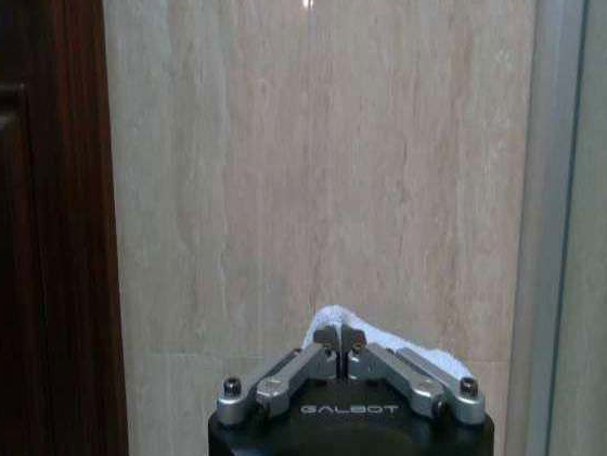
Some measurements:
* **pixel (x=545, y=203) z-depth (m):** 0.38
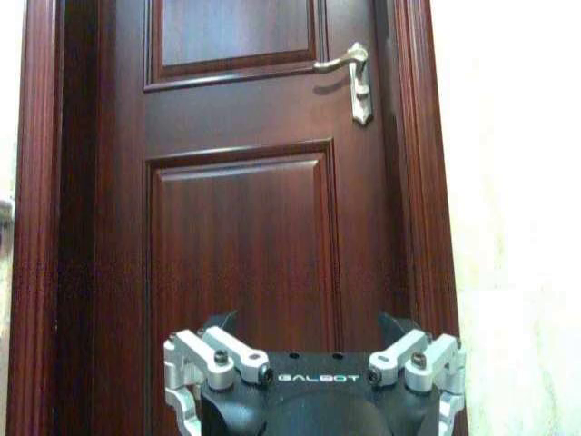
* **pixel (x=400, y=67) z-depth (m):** 0.58
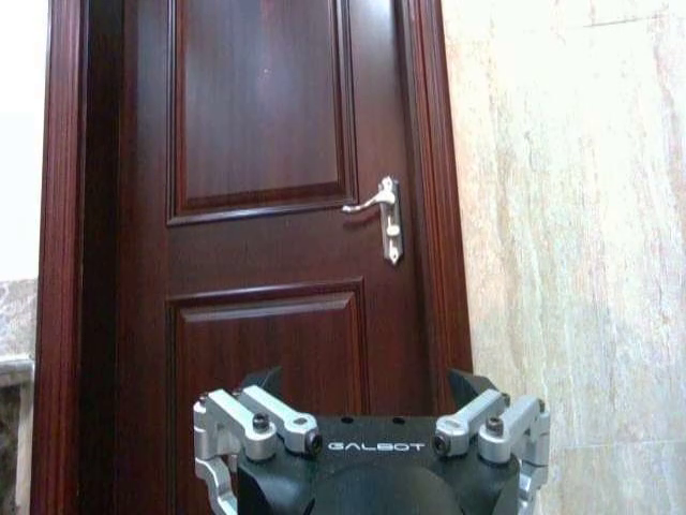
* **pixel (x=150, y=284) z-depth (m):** 0.80
